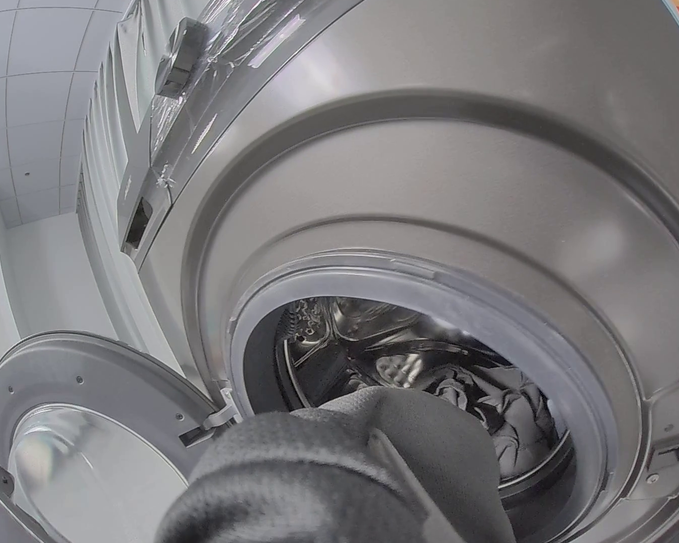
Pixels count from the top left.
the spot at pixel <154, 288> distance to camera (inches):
11.7
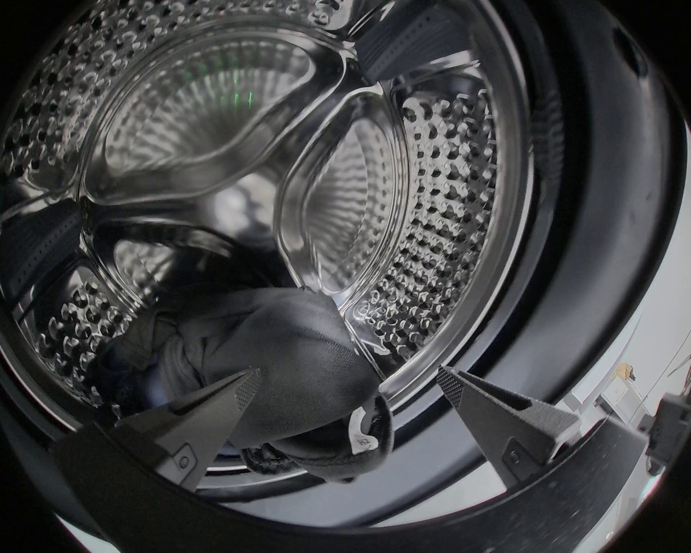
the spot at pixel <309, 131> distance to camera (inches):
7.5
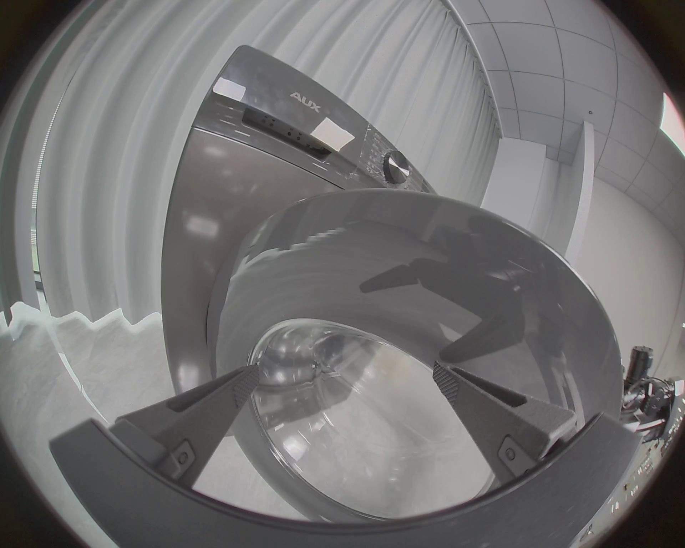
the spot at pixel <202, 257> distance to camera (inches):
7.9
